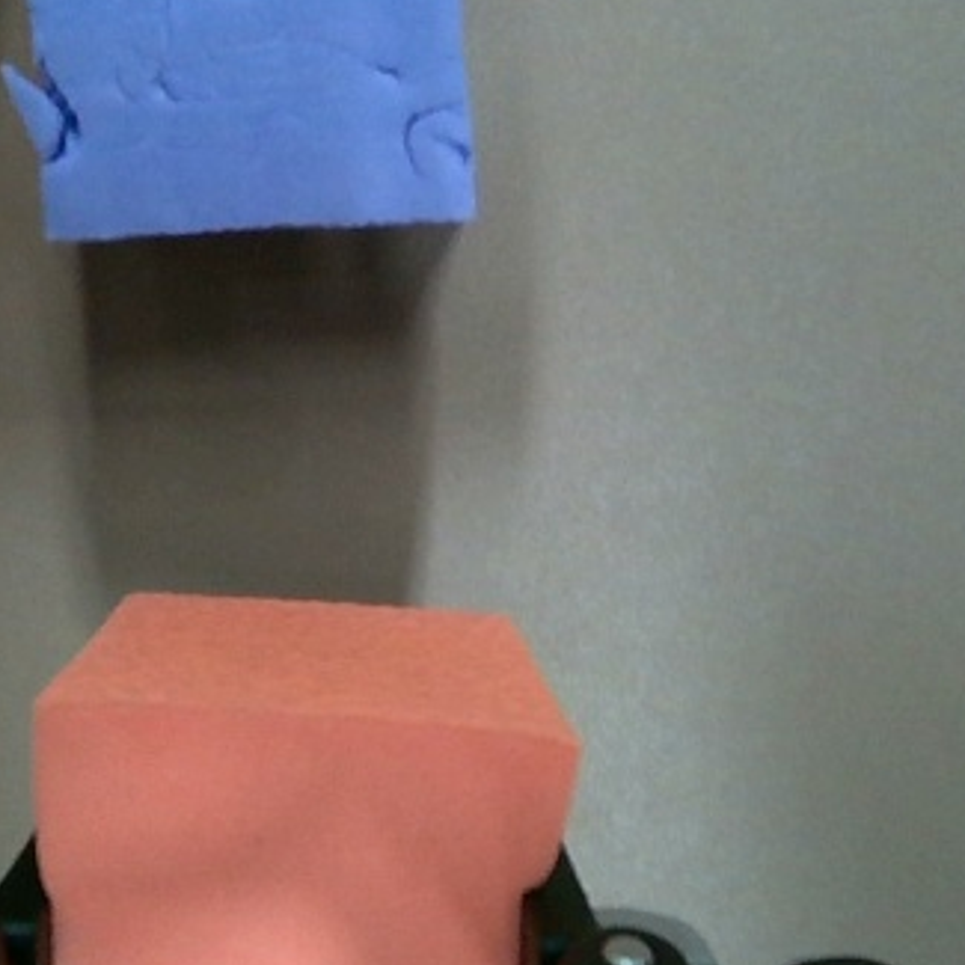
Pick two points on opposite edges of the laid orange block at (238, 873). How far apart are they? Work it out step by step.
Physical size ≈ 5.5 cm
Endpoints: (43, 871), (542, 878)
Size in pixels = sqrt((542 - 43)^2 + (878 - 871)^2) = 499 px
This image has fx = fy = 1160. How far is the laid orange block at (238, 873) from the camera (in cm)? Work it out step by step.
Distance from the camera = focal length * physical size / size in pixels = 1160 * 5.5 / 499 = 12.8 cm
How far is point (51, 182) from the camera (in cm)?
15.6
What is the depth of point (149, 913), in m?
0.126
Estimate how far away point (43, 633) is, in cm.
23.5
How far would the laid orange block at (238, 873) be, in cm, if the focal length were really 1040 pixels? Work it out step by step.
Distance from the camera = focal length * physical size / size in pixels = 1040 * 5.5 / 499 = 11.5 cm
